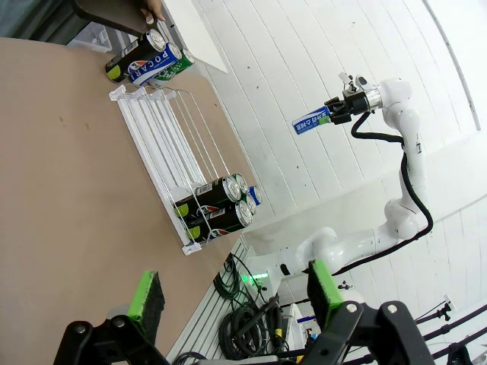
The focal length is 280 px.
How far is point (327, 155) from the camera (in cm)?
202.5
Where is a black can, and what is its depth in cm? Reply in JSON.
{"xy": [232, 218], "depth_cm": 53.0}
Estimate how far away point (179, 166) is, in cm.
65.3
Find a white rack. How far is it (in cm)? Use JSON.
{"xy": [153, 123], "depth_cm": 61.2}
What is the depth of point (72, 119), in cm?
39.3
